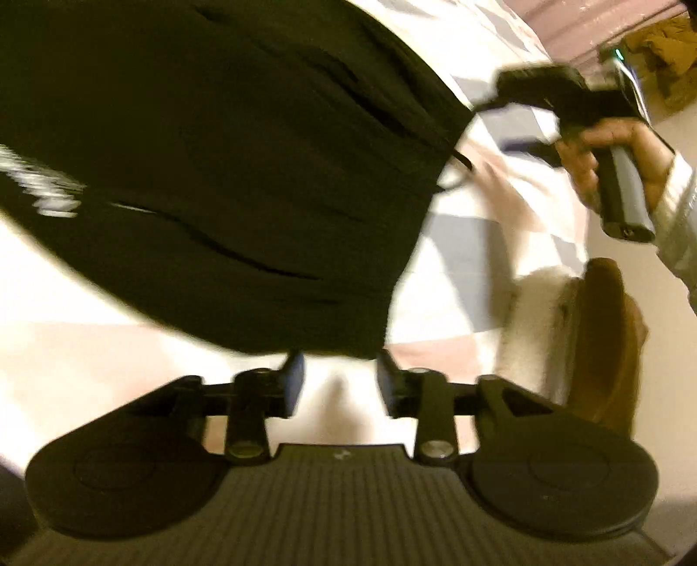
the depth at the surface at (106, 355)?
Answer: 154 mm
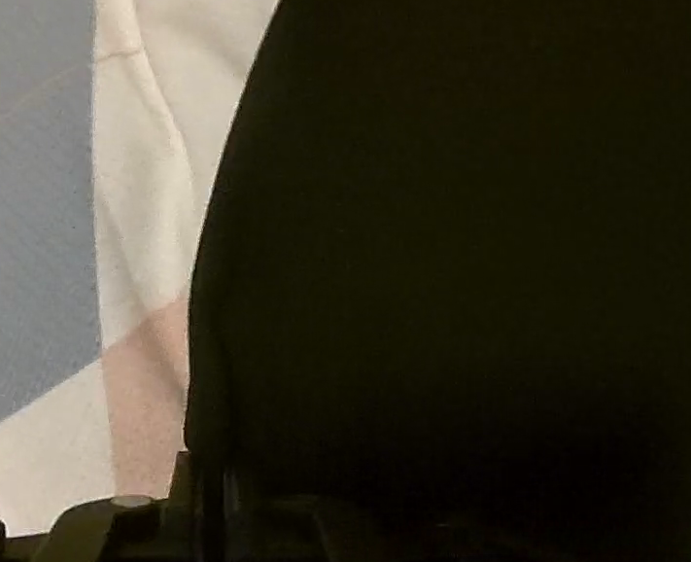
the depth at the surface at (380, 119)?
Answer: 129 mm
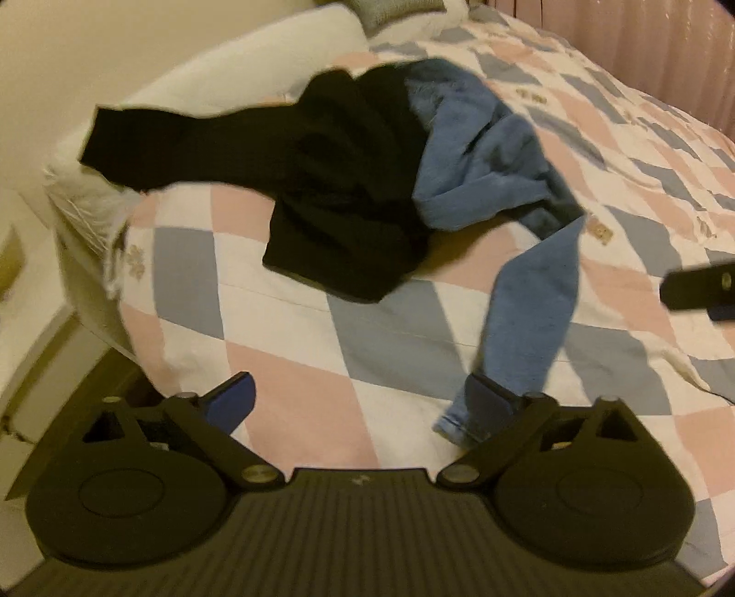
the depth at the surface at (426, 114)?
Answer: 345 mm
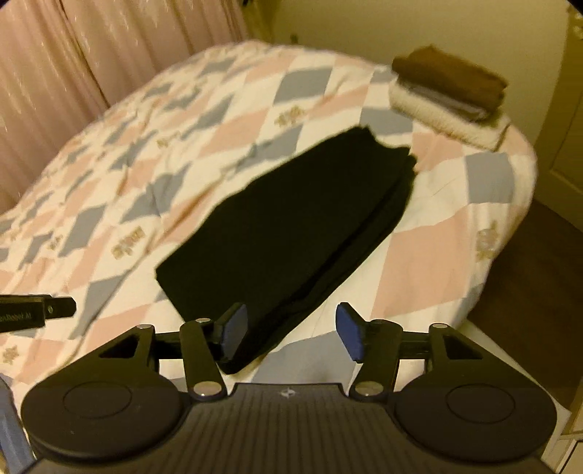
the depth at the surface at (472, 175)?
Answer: 384 mm
